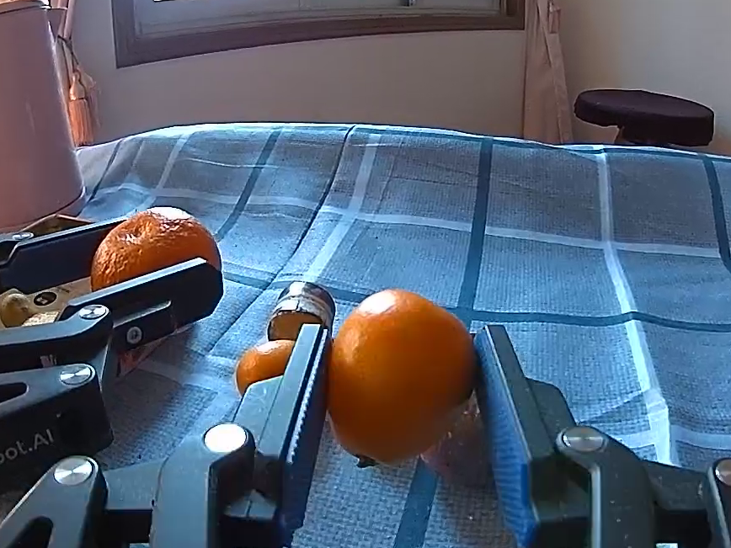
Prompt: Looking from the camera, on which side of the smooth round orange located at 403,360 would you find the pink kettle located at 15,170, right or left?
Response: left

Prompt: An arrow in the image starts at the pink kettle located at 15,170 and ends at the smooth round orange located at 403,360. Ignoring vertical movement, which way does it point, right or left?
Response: right

